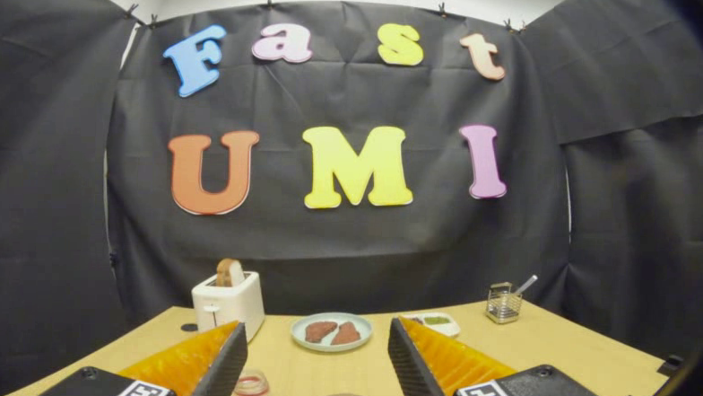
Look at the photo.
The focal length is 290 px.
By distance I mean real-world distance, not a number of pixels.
Question: I'm wondering how far point <535, 267> is from point <410, 89>.
Answer: 919mm

Question: What's the z-distance of point <213, 118> from the camera?
Answer: 899mm

Question: Work out how much farther point <516, 111> lies from the camera than point <276, 220> does.
Answer: 165mm

Question: For this image, is point <410, 89> less than 1600mm away from the camera? Reply YES or NO.
Answer: YES

Question: Tell me how far into the scene point <535, 267> sits, measured from the camera.
Answer: 980mm

Question: Point <505, 181> to point <157, 109>, how far?
Answer: 1321mm

Question: what's the real distance point <276, 220> to point <516, 111>
Answer: 1054mm

Question: Range to point <505, 181>?
Answer: 999mm

